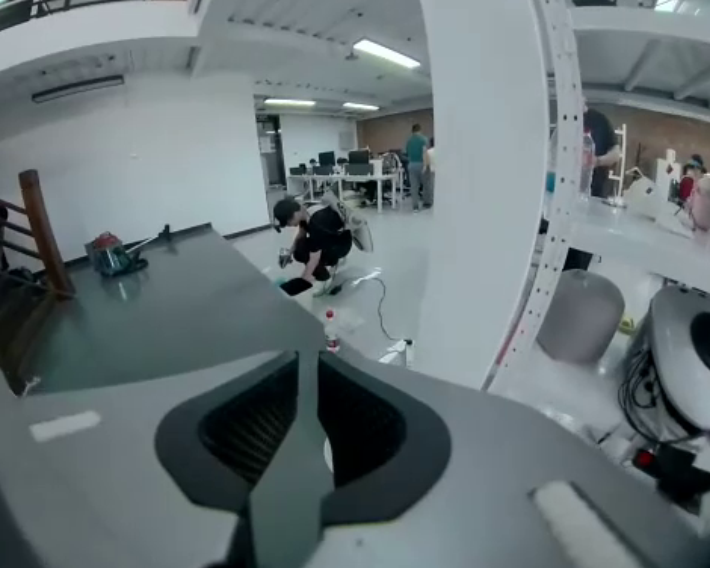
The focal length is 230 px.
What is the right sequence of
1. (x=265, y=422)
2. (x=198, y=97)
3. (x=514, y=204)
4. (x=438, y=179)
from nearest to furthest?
(x=265, y=422) < (x=514, y=204) < (x=438, y=179) < (x=198, y=97)

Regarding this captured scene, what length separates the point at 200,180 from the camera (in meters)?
2.780

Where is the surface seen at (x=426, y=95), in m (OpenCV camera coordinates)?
(1.918, -4.312, 4.311)

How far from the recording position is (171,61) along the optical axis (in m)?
1.560

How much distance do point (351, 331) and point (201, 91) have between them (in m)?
3.946

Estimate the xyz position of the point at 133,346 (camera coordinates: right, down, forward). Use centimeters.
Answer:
(-126.4, 44.1, 97.2)

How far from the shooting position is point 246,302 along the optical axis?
146.2cm

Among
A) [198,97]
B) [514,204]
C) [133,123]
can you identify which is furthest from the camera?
[198,97]

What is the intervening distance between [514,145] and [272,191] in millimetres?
4767

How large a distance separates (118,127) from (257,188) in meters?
2.447

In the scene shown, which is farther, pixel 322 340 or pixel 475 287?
pixel 322 340

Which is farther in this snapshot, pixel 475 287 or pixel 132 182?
pixel 132 182

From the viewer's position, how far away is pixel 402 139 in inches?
181.64

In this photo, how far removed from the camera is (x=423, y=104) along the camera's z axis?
4373 mm

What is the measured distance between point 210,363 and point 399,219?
12.345 ft

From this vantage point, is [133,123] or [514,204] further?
[133,123]

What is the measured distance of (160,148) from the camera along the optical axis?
85.64 inches

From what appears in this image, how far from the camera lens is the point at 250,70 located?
8.049 ft

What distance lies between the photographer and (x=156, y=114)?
1.897 m

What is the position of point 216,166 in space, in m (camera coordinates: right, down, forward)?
(-2.162, -1.825, 2.864)

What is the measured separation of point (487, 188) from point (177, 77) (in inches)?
164.97

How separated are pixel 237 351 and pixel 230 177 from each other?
3.226 meters

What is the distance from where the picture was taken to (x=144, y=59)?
4.133 ft
